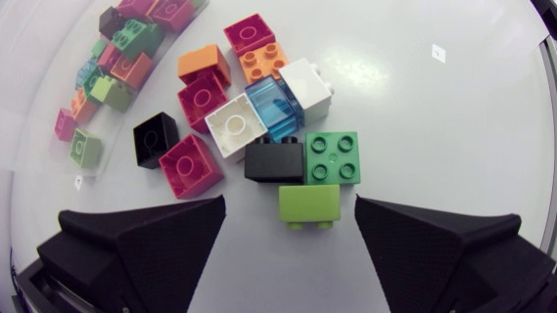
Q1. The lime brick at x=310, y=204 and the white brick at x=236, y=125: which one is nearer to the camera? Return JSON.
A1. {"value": "lime brick"}

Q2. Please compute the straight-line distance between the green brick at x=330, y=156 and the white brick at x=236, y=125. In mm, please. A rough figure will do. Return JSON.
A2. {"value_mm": 61}

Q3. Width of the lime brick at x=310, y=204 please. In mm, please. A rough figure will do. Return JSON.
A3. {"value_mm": 19}

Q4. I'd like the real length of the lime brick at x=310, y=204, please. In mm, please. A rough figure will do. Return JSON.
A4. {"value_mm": 31}

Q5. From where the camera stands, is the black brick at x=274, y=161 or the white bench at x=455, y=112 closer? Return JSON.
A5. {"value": "black brick"}

